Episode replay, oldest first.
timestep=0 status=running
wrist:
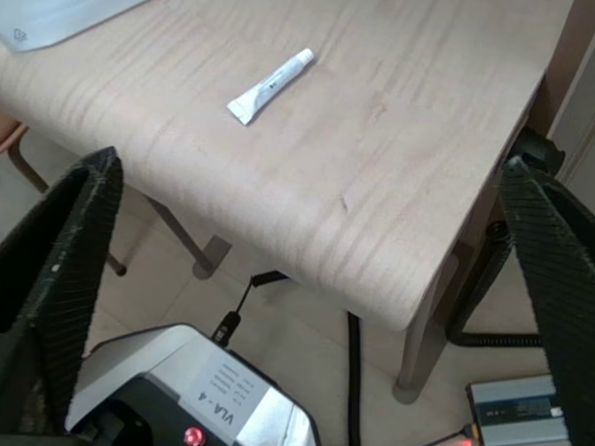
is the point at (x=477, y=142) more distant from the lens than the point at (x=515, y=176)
yep
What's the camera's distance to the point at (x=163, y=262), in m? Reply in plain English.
Maybe 1.215 m.
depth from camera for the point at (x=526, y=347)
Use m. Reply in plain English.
1.043 m.
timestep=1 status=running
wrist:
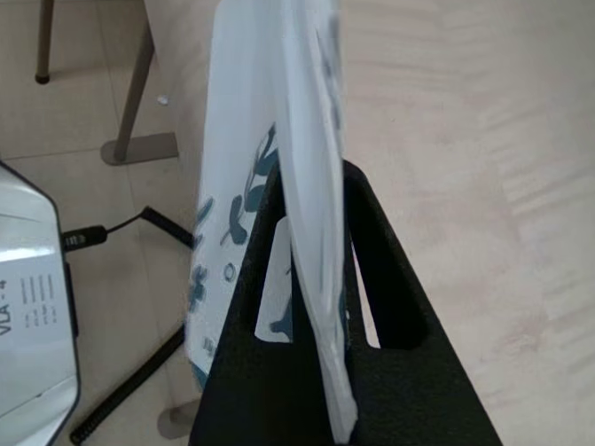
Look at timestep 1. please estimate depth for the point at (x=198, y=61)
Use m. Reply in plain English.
Its depth is about 0.258 m.
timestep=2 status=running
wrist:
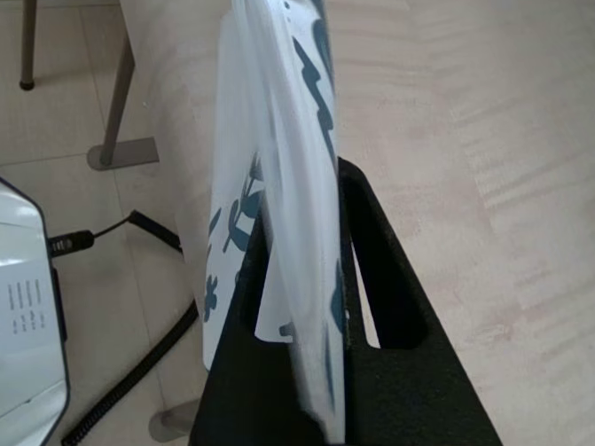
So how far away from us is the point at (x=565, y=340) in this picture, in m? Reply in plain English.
0.284 m.
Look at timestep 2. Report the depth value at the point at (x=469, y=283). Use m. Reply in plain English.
It's 0.271 m away.
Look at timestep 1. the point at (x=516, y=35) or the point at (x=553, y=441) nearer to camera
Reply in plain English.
The closer one is the point at (x=553, y=441).
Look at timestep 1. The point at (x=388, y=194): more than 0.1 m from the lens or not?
yep
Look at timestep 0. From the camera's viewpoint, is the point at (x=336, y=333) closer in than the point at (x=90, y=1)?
nope
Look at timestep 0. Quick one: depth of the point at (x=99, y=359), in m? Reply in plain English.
Looks like 0.887 m.
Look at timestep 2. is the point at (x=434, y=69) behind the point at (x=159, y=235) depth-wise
nope
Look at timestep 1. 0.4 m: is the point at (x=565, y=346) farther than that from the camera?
nope
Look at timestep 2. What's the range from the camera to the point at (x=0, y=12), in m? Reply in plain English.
Around 0.992 m.
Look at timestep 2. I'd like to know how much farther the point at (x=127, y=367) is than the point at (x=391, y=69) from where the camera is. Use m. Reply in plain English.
By about 0.629 m.
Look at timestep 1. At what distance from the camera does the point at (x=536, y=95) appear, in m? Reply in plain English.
It's roughly 0.307 m from the lens.
